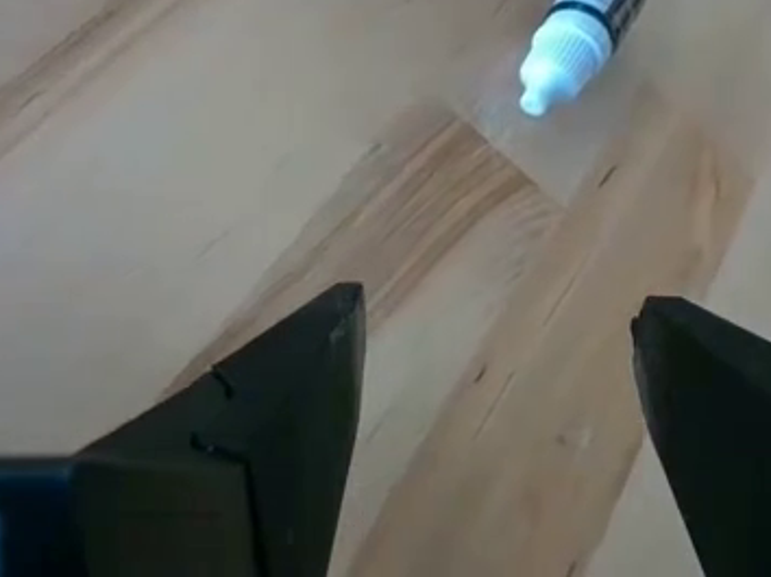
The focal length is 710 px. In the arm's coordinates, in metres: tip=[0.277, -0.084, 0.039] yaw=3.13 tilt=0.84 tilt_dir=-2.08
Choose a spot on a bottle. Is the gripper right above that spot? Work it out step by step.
Bottle: at (595, 9)
Spot straight below the gripper: (400, 350)
Gap right in the picture ≈ 0.040 m
Gap up in the picture ≈ 0.081 m
Picture right, in the arm's axes = (cos(yaw), sin(yaw)) = (cos(3.13), sin(3.13)) = (-1.000, 0.012)
Picture up, in the arm's axes = (-sin(yaw), cos(yaw)) = (-0.012, -1.000)
Move = gap right × picture right + gap up × picture up = 0.040 × (-1.000, 0.012) + 0.081 × (-0.012, -1.000) = (-0.041, -0.081) m
Goal = tip + move = (0.277, -0.084) + (-0.041, -0.081) = (0.236, -0.165) m
Length of the move = √((-0.041)² + (-0.081)²) = 0.091 m
Lined up (within 0.02 m)? 0.091 ≥ 0.02, so no
